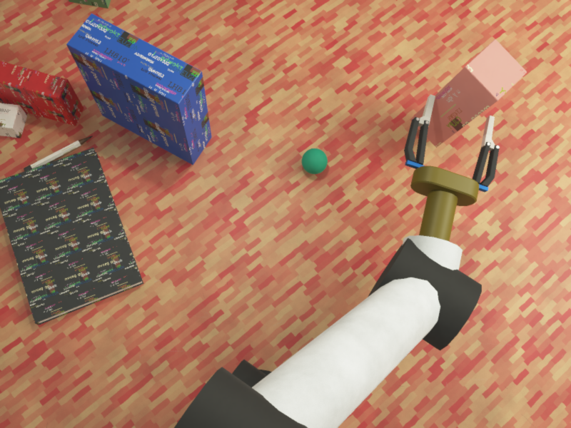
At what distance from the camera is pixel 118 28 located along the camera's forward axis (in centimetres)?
81.5

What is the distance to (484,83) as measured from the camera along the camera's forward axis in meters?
0.796

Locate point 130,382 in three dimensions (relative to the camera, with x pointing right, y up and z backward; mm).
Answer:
(-228, -248, -867)

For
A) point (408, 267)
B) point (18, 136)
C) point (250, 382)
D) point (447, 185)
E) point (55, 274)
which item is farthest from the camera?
point (18, 136)

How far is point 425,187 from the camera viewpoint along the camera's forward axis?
0.847m

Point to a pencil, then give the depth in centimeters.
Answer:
[57, 153], 96.3 centimeters

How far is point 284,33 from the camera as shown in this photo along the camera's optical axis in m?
1.071

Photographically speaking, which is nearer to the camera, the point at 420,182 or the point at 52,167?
the point at 420,182

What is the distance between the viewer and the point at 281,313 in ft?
2.988

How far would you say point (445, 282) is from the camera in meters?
0.766

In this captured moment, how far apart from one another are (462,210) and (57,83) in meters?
0.679

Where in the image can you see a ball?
[314, 161]

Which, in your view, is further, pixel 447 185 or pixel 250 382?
pixel 447 185

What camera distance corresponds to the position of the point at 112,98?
896 mm

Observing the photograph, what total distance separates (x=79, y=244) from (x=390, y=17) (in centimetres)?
68.3

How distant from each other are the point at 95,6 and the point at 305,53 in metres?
0.391

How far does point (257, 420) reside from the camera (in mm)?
486

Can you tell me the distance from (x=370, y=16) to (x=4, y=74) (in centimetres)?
63.7

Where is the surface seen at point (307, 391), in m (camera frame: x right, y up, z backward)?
(0.021, -0.165, -0.547)

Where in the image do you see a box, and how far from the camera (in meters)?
(472, 92), 0.820 meters
